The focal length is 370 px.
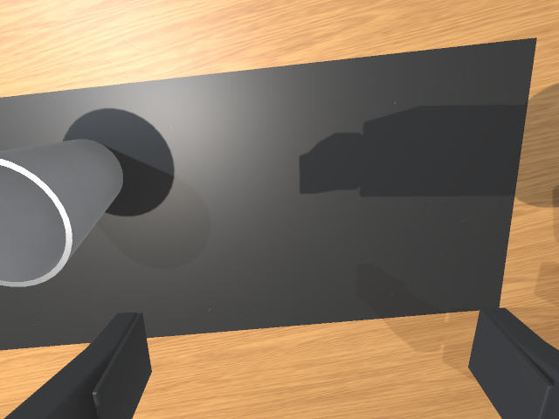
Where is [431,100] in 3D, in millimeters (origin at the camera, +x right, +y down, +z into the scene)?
(101, -72, 247)

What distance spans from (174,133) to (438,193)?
0.19m

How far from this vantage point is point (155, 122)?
252 mm

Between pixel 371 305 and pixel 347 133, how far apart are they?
14.5 cm

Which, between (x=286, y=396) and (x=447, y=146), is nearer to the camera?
(x=447, y=146)

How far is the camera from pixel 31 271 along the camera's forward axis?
20.1 cm

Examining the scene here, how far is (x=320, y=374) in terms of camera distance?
1.103ft

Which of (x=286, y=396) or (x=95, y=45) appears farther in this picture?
(x=286, y=396)

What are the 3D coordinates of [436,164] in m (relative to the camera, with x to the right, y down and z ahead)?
(0.111, -0.032, 0.263)

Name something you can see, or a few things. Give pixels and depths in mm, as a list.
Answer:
- cup (35,216): 236 mm

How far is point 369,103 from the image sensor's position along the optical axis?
24.8cm

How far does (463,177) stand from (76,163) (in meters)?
0.25

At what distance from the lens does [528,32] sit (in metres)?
0.23

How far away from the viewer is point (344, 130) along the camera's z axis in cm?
25.4

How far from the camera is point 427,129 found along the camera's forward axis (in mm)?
254

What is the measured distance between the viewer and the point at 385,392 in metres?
0.34

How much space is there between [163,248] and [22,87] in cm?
14.3

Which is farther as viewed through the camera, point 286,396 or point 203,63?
point 286,396
